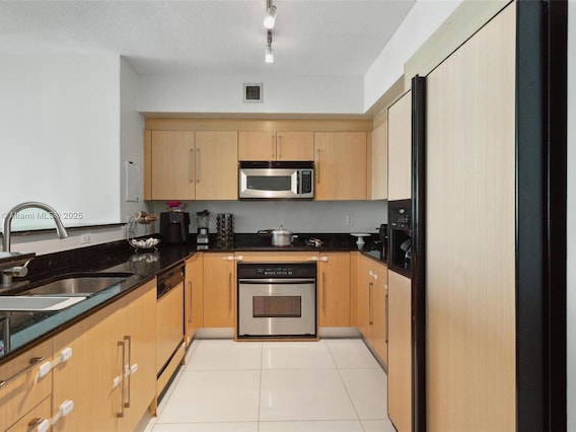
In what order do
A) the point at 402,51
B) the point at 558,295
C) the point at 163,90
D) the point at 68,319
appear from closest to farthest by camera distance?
the point at 558,295 < the point at 68,319 < the point at 402,51 < the point at 163,90

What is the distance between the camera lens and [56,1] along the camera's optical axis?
208cm

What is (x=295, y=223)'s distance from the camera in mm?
3812

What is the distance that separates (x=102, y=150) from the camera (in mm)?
2748

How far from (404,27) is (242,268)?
2.31 m

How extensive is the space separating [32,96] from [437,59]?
3.03 meters

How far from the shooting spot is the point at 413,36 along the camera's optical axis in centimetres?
221

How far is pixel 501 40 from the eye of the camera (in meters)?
0.96

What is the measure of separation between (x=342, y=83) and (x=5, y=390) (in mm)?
3277

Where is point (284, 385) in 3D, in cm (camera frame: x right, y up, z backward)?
(-3, -119, -237)

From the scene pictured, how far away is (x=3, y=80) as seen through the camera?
2.68 m

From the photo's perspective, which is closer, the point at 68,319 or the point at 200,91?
the point at 68,319

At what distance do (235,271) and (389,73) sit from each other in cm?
213

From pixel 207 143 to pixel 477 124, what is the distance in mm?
2745

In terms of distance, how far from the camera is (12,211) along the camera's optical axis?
1.30m

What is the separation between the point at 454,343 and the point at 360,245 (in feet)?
6.82

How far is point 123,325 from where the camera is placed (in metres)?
1.53

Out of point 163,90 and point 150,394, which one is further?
point 163,90

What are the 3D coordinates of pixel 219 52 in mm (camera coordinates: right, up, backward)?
(-566, 1349, -2770)

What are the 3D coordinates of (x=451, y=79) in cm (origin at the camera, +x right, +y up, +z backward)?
(59, 49, -123)

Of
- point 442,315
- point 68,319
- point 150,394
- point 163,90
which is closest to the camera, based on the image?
point 68,319

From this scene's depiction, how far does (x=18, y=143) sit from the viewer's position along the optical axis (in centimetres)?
269

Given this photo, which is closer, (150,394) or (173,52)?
(150,394)
